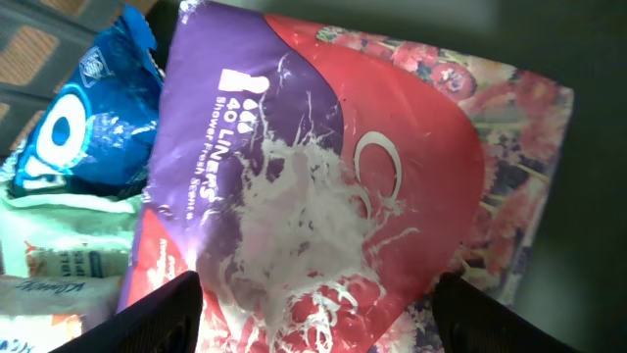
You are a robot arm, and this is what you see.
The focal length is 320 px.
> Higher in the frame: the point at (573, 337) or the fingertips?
the fingertips
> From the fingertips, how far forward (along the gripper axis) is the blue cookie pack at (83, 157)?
47 millimeters
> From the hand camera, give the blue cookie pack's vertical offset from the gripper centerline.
23 millimeters up
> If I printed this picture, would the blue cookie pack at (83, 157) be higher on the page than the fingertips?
yes
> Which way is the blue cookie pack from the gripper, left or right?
left
